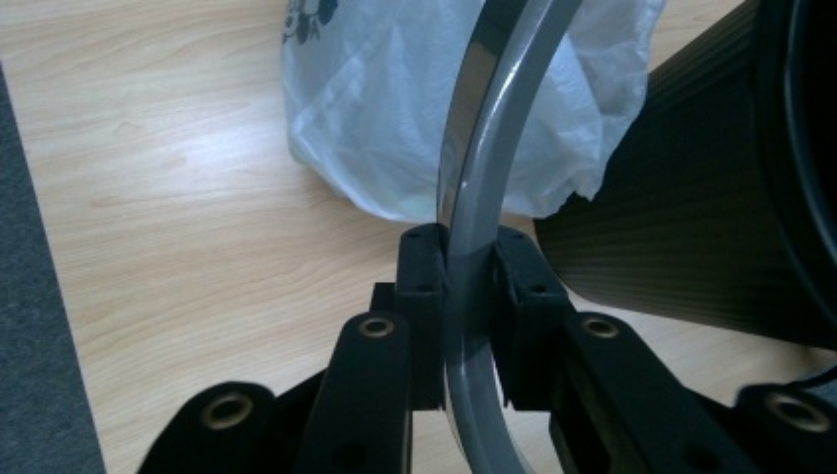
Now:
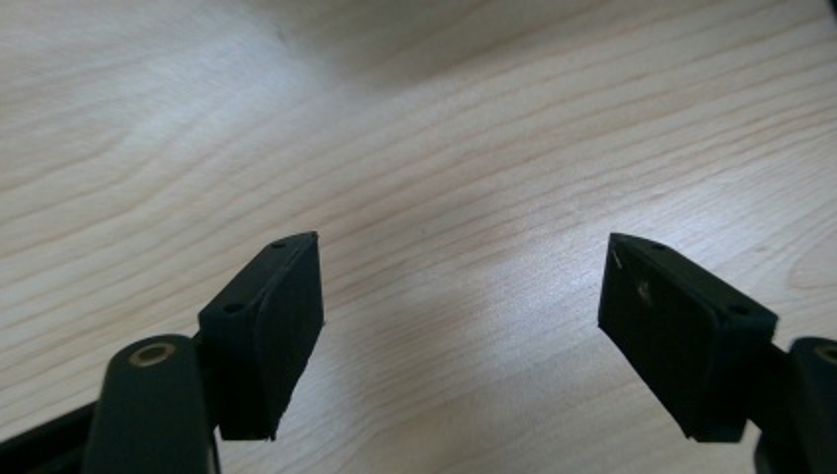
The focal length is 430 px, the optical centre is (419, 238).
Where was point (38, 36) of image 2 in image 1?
[279, 232]
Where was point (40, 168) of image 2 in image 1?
[270, 275]
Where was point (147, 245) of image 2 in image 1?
[301, 305]
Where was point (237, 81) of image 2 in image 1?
[342, 253]
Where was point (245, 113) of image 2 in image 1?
[343, 264]
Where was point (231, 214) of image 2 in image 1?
[333, 297]
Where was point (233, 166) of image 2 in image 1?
[336, 281]
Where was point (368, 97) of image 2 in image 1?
[384, 263]
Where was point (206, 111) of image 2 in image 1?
[329, 262]
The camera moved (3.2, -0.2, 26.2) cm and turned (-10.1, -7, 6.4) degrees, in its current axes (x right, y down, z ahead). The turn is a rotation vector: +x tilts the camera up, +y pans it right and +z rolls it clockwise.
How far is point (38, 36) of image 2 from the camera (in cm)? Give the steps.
In image 1: (279, 232)
Lens distortion: small
Without the rotation = (279, 232) rotated by (10.1, 7, -6.4) degrees = (330, 169)
Disparity in x = 330 − 38 = 292 px
Pixels from centre = 330 − 419 = -89 px
Depth = (focal length × move right − pixels from centre × move ahead) / disparity = (430 × 3.2 − (-89) × 26.2) / 292 = (1376 − (-2331.8)) / 292 = 3707.8 / 292 = 12.7 cm
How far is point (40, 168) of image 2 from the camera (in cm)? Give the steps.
In image 1: (270, 275)
Lens distortion: small
Without the rotation = (270, 275) rotated by (10.1, 7, -6.4) degrees = (328, 212)
Disparity in x = 328 − 40 = 288 px
Pixels from centre = 328 − 419 = -91 px
Depth = (focal length × move right − pixels from centre × move ahead) / disparity = (430 × 3.2 − (-91) × 26.2) / 288 = (1376 − (-2384.2)) / 288 = 3760.2 / 288 = 13.1 cm
